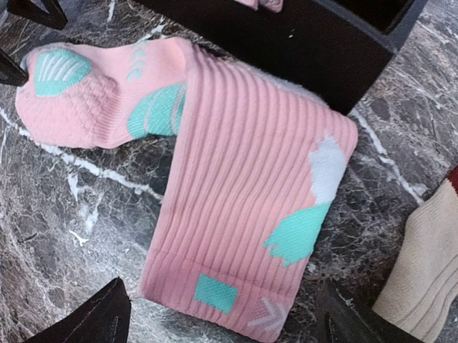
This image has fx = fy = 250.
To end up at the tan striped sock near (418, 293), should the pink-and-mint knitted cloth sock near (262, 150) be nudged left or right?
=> right
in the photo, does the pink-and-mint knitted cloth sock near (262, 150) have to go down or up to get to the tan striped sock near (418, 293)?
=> down
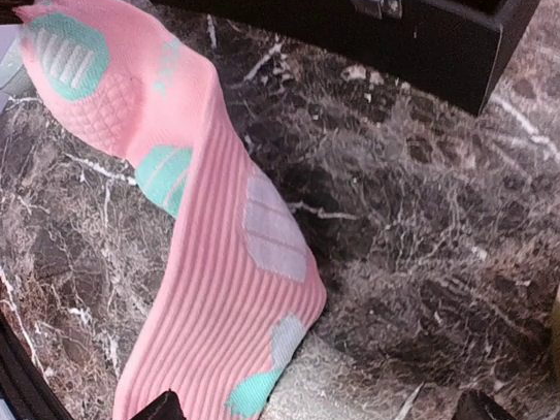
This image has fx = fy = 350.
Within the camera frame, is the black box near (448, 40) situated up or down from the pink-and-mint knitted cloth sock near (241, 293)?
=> up
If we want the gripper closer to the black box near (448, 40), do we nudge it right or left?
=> right
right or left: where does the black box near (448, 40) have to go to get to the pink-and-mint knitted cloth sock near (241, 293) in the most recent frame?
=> left
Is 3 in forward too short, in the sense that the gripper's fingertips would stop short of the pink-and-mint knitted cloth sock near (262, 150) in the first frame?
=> no
